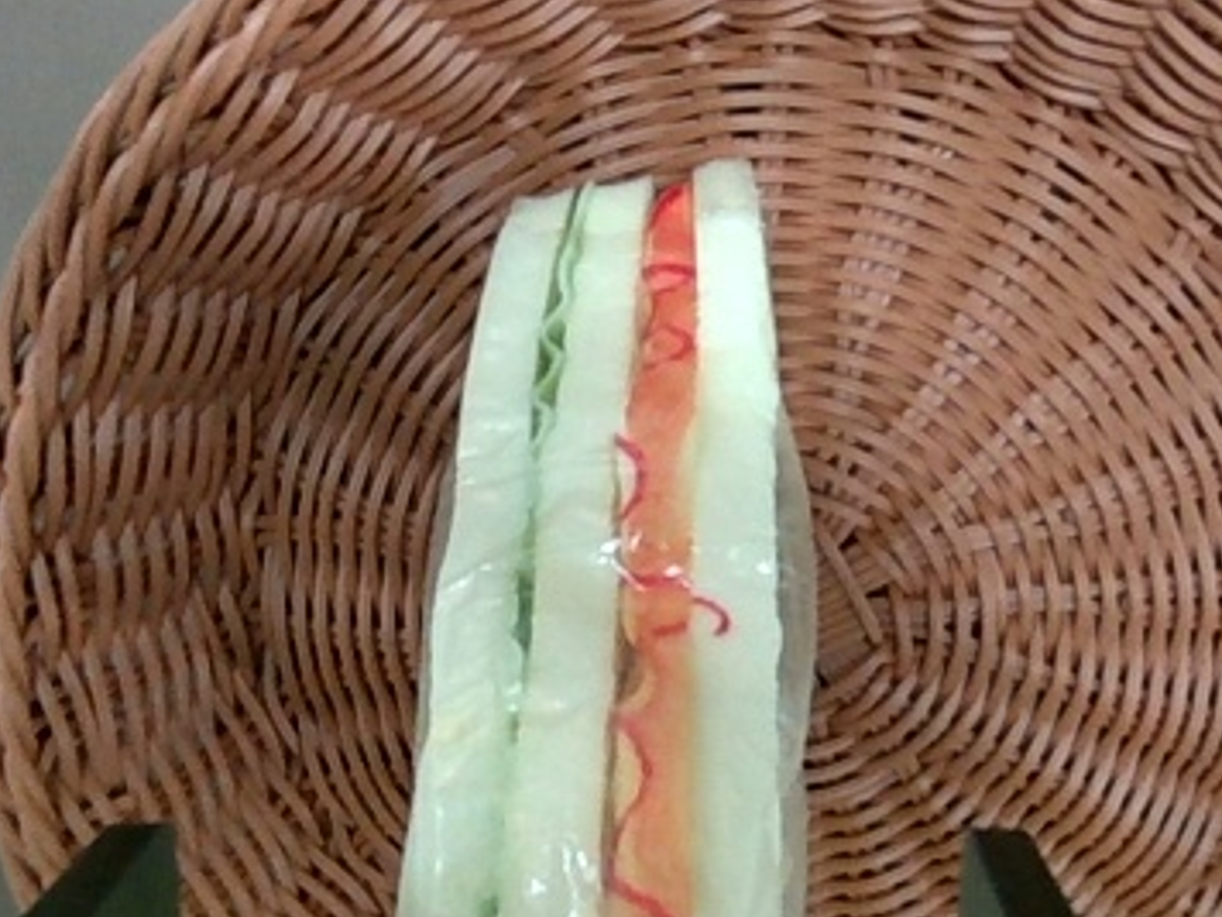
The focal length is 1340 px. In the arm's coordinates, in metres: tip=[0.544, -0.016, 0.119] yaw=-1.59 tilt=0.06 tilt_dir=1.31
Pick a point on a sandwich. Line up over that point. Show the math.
Sandwich: pixel (605, 616)
Going straight down, the gripper lands at: (584, 832)
Gap right in the picture ~ 0.001 m
Gap up in the picture ~ 0.022 m
Picture right, in the arm's axes = (cos(yaw), sin(yaw)) = (cos(-1.59), sin(-1.59)) = (-0.019, -1.000)
Picture up, in the arm's axes = (-sin(yaw), cos(yaw)) = (1.000, -0.019)
Move = gap right * picture right + gap up * picture up = 0.001 * (-0.019, -1.000) + 0.022 * (1.000, -0.019) = (0.022, -0.001) m
New position = tip + move = (0.544, -0.016) + (0.022, -0.001) = (0.566, -0.017) m
Length of the move = sqrt(0.022**2 + (-0.001)**2) = 0.022 m
Lined up already (within 0.02 m)? 0.022 >= 0.02, so no
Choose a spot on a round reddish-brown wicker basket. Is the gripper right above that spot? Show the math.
Round reddish-brown wicker basket: pixel (1220, 444)
Going straight down, the gripper lands at: (584, 832)
Gap right in the picture ~ 0.109 m
Gap up in the picture ~ 0.033 m
Picture right, in the arm's axes = (cos(yaw), sin(yaw)) = (cos(-1.59), sin(-1.59)) = (-0.019, -1.000)
Picture up, in the arm's axes = (-sin(yaw), cos(yaw)) = (1.000, -0.019)
Move = gap right * picture right + gap up * picture up = 0.109 * (-0.019, -1.000) + 0.033 * (1.000, -0.019) = (0.031, -0.110) m
New position = tip + move = (0.544, -0.016) + (0.031, -0.110) = (0.575, -0.126) m
Length of the move = sqrt(0.031**2 + (-0.110)**2) = 0.114 m
Lined up (within 0.02 m)? 0.114 >= 0.02, so no
